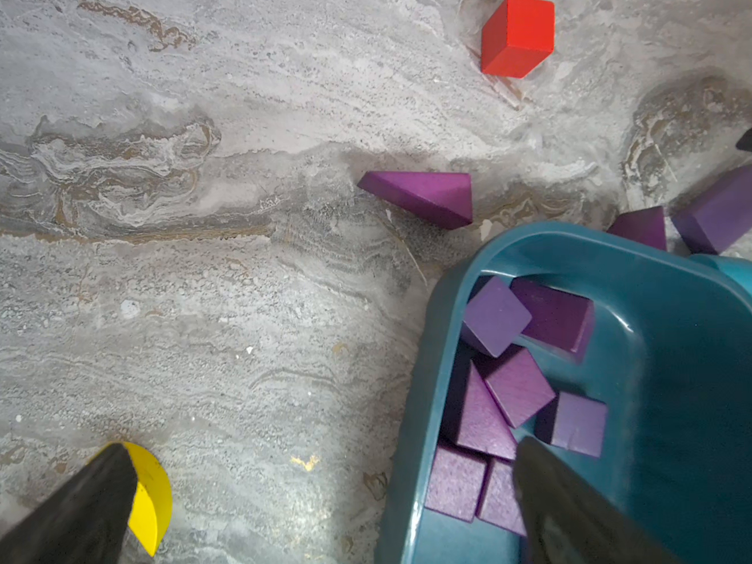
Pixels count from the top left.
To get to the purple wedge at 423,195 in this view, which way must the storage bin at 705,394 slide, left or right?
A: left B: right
A
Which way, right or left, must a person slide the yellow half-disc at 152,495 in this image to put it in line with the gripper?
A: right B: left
A
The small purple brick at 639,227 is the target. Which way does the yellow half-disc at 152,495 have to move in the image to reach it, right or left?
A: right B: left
A
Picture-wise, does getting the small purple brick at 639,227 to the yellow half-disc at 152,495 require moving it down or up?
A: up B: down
B
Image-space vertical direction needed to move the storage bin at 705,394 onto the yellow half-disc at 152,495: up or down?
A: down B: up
A
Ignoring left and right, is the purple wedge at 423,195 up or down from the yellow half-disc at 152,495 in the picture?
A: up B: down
A
